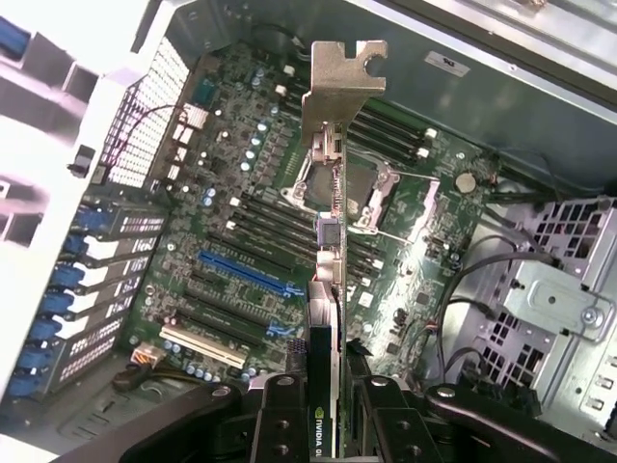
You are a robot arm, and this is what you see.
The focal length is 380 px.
Of the drive cage located at (555, 289) and the motherboard located at (230, 184), the one in front from the camera's view is the drive cage.
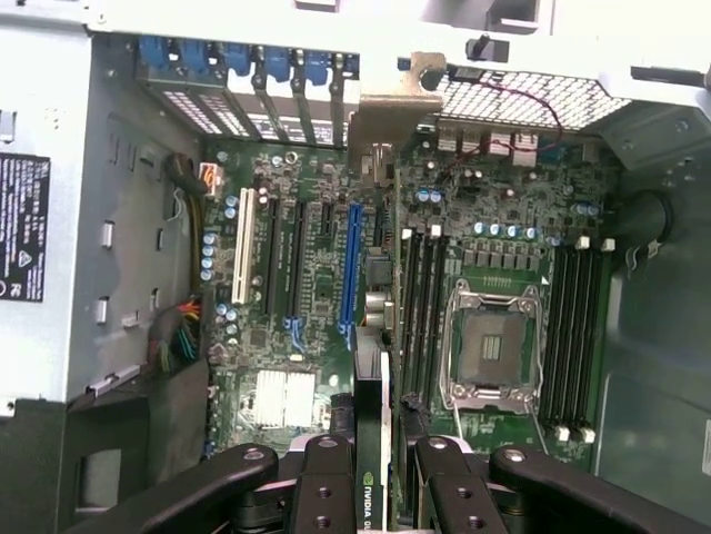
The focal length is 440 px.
Of pixel (90, 283) and pixel (629, 482), the one in front from the camera's view is pixel (90, 283).
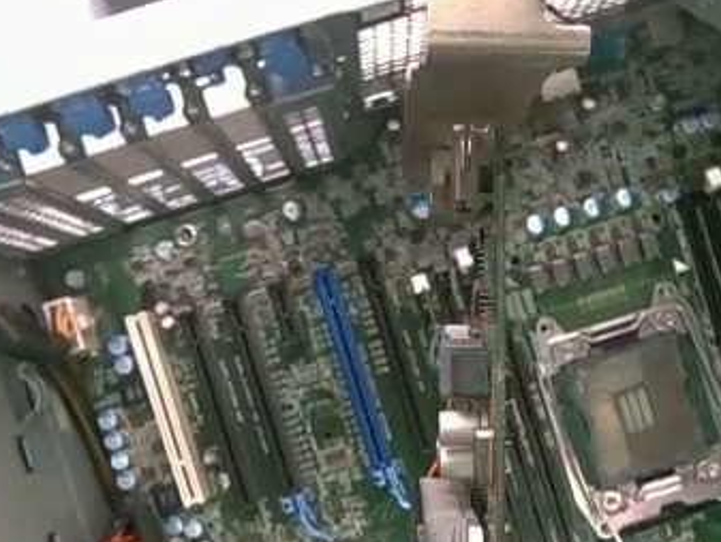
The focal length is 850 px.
Of pixel (131, 129) and the motherboard located at (632, 234), the one in front from the camera's view is pixel (131, 129).
